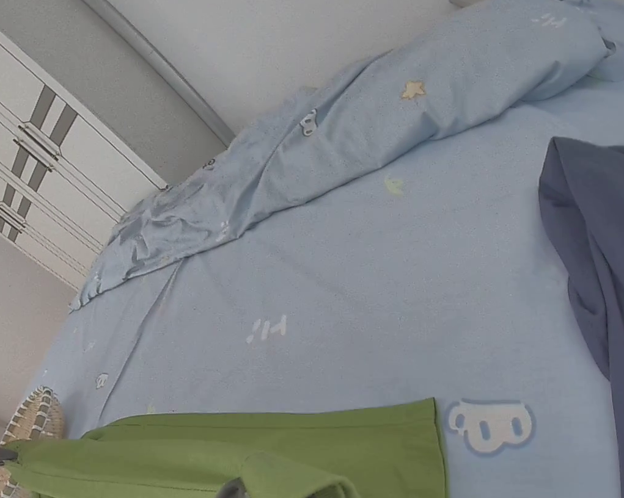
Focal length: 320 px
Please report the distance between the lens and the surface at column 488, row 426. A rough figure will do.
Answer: Approx. 16cm
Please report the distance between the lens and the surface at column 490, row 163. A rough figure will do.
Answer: Approx. 32cm
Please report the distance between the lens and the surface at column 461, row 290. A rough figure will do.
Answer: Approx. 24cm
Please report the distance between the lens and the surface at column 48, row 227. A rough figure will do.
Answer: Approx. 153cm
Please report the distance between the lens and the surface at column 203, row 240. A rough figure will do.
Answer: Approx. 59cm
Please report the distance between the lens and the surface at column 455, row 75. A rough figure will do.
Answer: Approx. 39cm
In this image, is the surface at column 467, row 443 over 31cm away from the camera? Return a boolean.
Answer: False
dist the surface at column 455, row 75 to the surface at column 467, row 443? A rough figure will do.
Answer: Approx. 41cm
